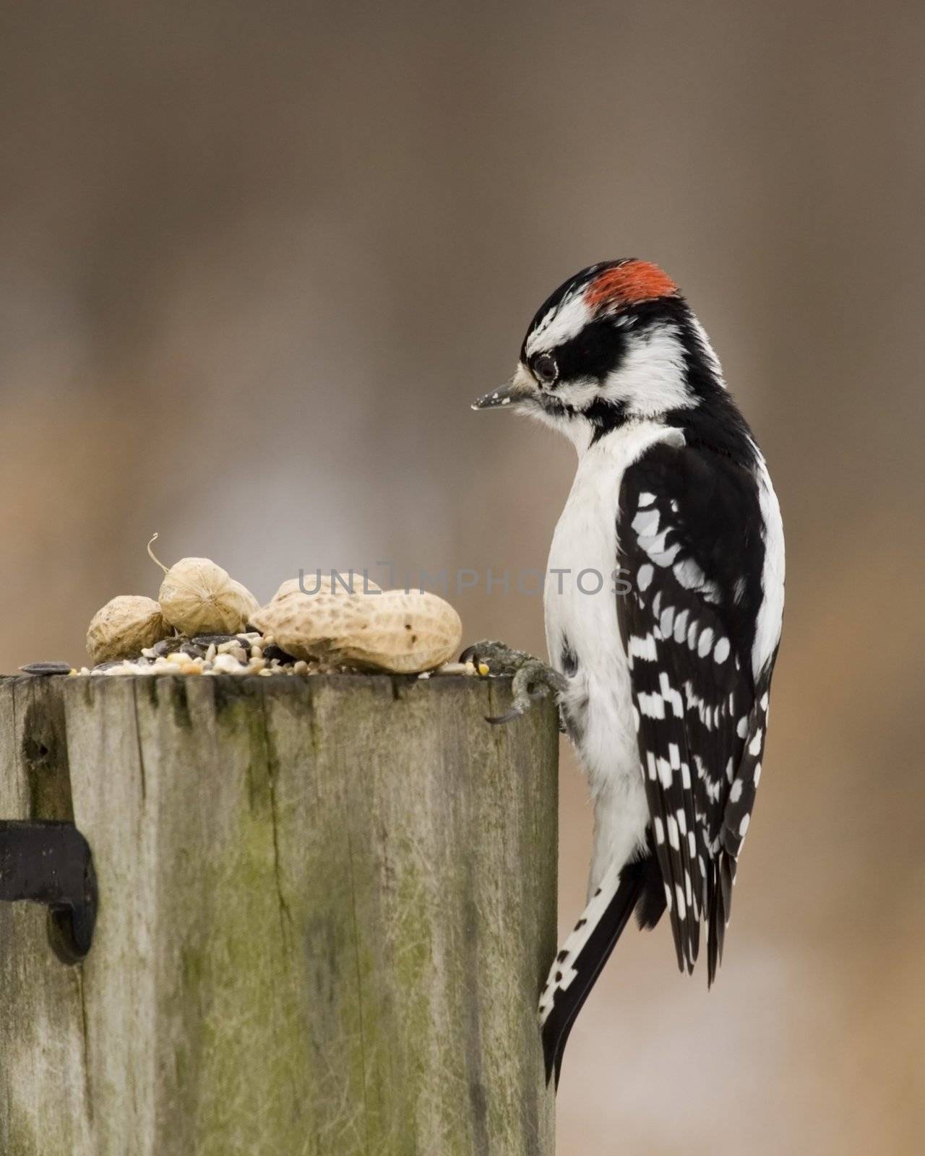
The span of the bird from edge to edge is 5.7 cm.
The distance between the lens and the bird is 32.2 cm.
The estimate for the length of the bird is 14.8 cm.
